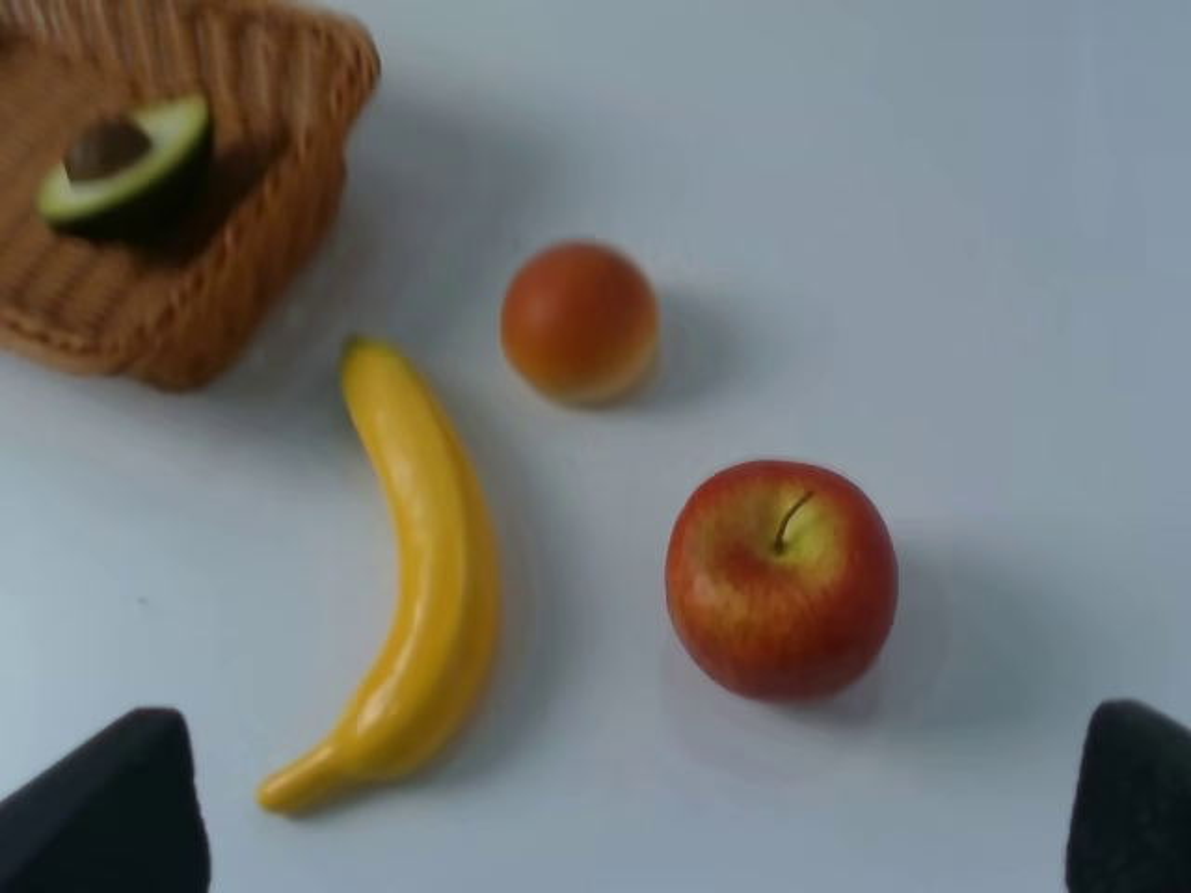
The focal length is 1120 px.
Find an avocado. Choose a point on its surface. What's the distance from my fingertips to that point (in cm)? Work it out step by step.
Where the fingertips would meet: pixel (637, 742), depth ≈ 12.0 cm
Avocado: pixel (125, 162), depth ≈ 47.5 cm
Forward = object depth − fingertip depth = 47.5 − 12.0 = 35.5 cm
Right of the fingertips ≈ -20.1 cm
Down from the fingertips ≈ -15.3 cm
Total distance = √(forward² + right² + down²) = √(35.5² + (-20.1)² + (-15.3)²) = 43.6 cm
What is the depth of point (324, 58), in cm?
50.2
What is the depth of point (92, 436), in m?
0.49
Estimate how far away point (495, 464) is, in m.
0.46
